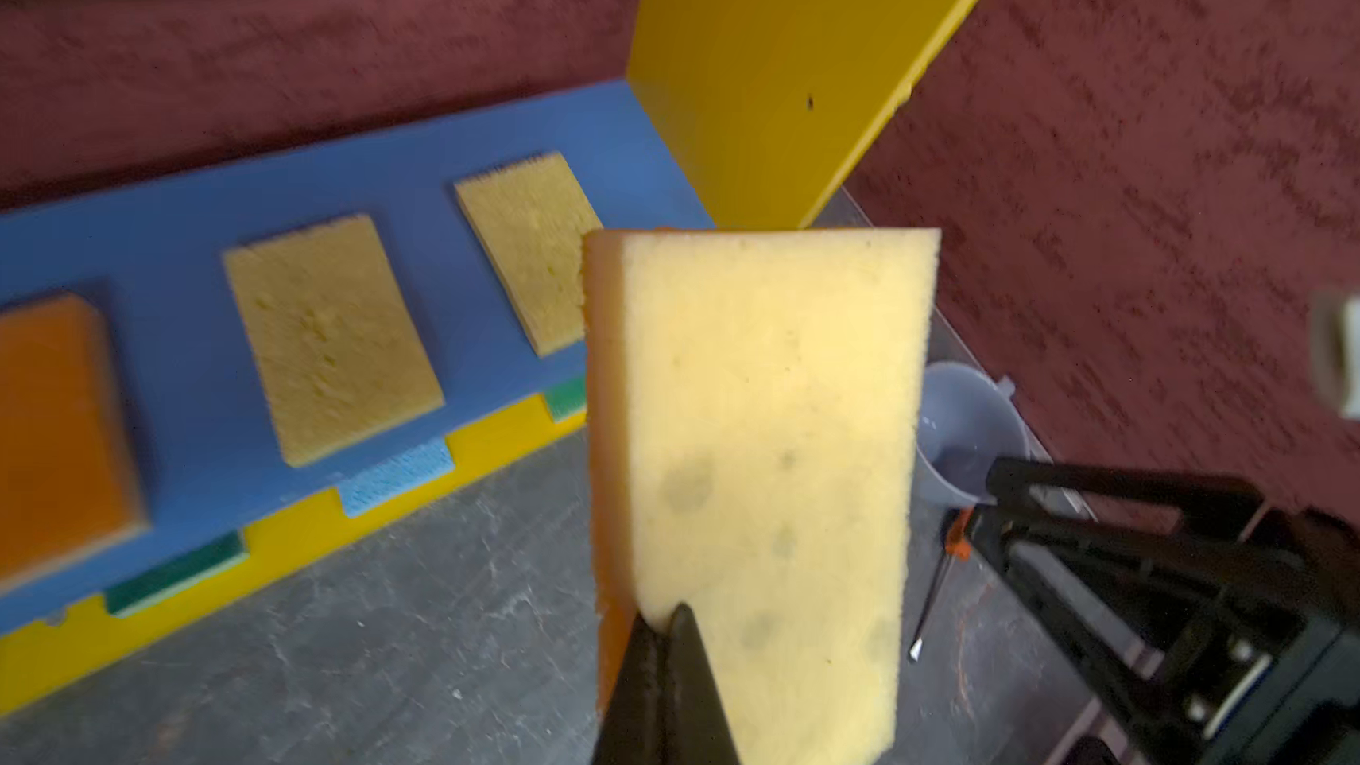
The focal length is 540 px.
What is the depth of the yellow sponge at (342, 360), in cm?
30.2
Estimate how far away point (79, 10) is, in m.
0.335
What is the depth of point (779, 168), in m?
0.323
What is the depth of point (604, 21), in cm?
56.2
